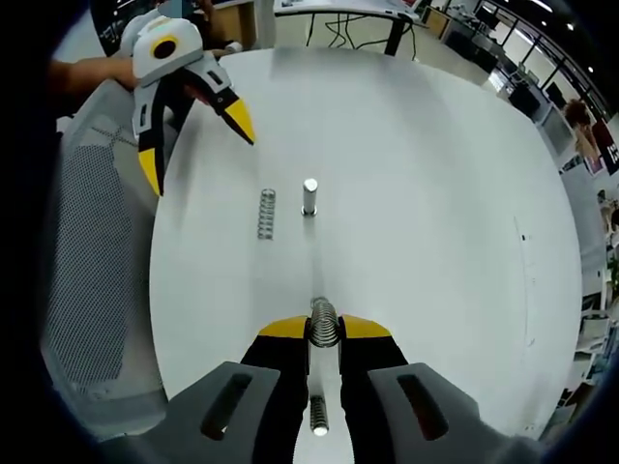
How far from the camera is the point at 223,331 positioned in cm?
17.3

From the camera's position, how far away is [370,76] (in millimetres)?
312

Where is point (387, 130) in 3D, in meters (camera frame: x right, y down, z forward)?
(0.102, -0.143, 0.264)

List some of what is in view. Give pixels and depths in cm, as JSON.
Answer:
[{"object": "small spring", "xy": [324, 326], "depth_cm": 10.6}]

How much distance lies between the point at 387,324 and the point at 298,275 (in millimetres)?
105

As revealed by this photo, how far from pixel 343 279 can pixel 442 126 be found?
12.50 inches

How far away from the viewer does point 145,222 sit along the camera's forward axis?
0.221 meters

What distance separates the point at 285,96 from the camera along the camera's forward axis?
0.906 feet

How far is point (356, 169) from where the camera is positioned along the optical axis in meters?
0.237

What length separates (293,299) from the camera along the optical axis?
188mm

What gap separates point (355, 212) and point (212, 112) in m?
0.275

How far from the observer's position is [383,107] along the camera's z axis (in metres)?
0.281

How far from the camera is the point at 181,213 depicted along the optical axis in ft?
0.686

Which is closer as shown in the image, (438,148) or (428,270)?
(428,270)

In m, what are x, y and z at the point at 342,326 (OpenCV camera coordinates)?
(0.013, 0.052, 0.098)

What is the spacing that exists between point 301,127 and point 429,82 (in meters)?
0.359

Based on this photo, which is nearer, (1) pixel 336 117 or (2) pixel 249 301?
(2) pixel 249 301

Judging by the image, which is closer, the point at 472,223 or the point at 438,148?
the point at 472,223
